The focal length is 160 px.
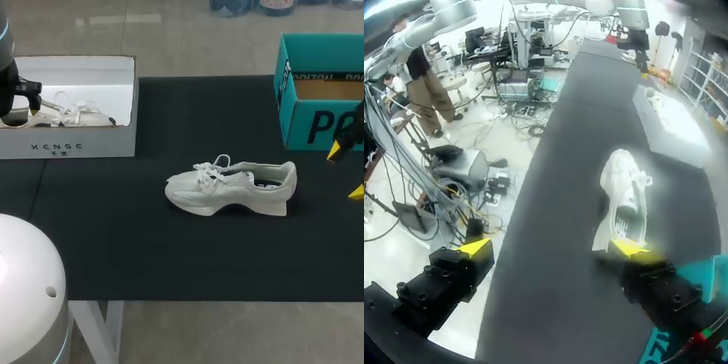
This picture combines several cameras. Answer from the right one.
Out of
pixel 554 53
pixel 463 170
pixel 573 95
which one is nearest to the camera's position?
pixel 573 95

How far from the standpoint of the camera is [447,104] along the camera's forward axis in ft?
5.095

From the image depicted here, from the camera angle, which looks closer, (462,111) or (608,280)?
(608,280)

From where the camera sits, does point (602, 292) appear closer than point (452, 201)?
Yes

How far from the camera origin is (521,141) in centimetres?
155.6

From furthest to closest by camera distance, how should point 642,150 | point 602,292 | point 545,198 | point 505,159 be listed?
point 505,159
point 642,150
point 545,198
point 602,292

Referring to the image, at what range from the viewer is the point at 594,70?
0.875m

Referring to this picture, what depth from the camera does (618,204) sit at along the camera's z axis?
28.0 cm

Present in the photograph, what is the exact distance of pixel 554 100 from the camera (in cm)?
183.9

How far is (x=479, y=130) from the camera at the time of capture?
169.2 cm

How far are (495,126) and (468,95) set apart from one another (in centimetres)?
126.5

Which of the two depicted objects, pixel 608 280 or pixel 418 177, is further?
pixel 418 177

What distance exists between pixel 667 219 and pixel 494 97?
2.412 m

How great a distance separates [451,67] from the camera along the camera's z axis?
349.6cm

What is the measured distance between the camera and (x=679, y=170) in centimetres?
42.6

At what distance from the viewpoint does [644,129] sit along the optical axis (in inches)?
20.35

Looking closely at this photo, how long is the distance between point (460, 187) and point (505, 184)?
0.335 m

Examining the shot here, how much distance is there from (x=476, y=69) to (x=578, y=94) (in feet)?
7.829

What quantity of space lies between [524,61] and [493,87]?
32.70 inches

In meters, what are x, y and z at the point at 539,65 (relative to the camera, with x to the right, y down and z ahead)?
(-0.127, -1.762, 1.960)

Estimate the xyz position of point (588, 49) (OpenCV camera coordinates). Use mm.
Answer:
(478, -1576, 1369)

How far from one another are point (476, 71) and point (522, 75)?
1077 mm

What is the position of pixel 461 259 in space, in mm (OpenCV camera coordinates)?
(-44, 39, 67)
